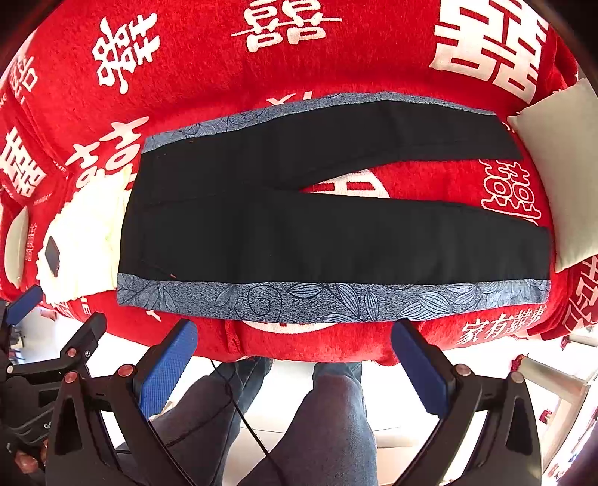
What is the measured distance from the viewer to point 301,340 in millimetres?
329

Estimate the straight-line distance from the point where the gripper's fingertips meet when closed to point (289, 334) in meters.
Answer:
0.22

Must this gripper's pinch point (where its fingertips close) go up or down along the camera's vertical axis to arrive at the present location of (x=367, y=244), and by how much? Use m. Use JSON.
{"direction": "up", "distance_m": 0.048}

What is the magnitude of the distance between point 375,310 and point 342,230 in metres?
0.11

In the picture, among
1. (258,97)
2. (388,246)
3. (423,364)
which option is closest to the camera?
(423,364)

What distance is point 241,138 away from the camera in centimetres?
38.2

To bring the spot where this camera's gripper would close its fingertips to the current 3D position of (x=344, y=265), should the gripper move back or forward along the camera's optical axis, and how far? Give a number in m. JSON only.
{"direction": "forward", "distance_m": 0.163}

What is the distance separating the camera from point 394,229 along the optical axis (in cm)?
28.2

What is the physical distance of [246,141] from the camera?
377 mm

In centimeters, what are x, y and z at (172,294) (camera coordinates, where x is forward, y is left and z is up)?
(33.6, 19.8, -6.7)

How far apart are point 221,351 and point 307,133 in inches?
16.06

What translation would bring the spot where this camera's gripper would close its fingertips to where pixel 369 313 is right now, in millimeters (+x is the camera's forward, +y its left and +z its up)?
(153, -100, -42)

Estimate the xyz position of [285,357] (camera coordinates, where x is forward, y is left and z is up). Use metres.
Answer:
(0.356, 0.012, -0.175)

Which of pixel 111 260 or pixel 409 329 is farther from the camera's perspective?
pixel 111 260

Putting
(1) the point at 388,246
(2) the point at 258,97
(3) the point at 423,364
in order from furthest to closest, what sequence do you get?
(2) the point at 258,97
(1) the point at 388,246
(3) the point at 423,364

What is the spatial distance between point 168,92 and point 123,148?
217 millimetres

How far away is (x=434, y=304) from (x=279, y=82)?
0.48 metres

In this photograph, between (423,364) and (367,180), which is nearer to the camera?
(423,364)

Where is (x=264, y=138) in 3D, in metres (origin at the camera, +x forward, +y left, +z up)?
(0.370, 0.051, 0.204)

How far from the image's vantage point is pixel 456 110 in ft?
1.00

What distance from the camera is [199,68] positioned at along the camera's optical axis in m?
0.32

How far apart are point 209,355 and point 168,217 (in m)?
0.26

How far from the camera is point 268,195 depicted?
31.4 centimetres

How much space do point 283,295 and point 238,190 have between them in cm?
17.8

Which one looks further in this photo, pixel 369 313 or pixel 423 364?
pixel 369 313

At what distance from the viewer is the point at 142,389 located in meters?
0.06

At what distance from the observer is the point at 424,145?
0.30m
